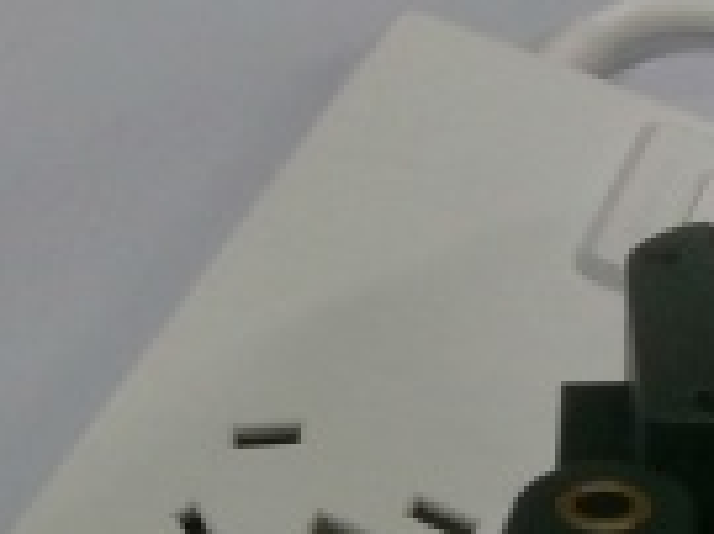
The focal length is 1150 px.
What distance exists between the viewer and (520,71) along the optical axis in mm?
167

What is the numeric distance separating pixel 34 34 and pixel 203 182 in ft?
0.15

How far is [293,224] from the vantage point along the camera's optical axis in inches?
6.19

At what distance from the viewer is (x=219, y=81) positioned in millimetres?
205

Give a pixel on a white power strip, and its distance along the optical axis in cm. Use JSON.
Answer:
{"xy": [357, 335], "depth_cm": 14.7}

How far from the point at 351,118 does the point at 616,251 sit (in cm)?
4.3

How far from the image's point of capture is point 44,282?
0.610ft

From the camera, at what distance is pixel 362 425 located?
140mm

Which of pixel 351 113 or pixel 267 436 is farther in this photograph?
pixel 351 113

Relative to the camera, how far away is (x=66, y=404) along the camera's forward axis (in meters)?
0.17

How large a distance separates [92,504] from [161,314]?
4.6cm

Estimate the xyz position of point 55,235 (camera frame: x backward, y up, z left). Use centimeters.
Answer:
(-19.1, 0.5, 4.5)

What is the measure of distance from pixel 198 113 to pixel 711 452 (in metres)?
0.14

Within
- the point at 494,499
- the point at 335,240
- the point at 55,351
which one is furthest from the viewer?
the point at 55,351

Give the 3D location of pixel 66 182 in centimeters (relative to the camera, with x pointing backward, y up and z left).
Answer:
(-19.6, 1.4, 4.5)

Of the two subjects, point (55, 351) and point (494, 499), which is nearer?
point (494, 499)

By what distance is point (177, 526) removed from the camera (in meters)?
0.14

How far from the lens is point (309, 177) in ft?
0.53
